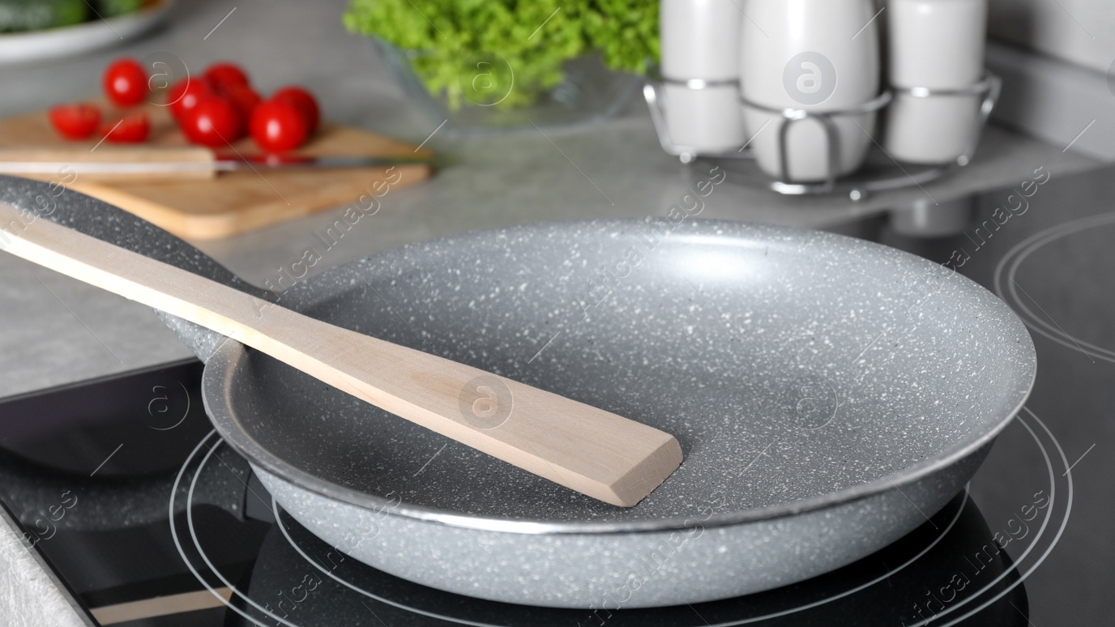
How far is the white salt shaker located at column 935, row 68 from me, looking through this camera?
~1029 mm.

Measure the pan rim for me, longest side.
~262 mm.

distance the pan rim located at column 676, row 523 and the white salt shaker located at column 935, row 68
~400 mm.

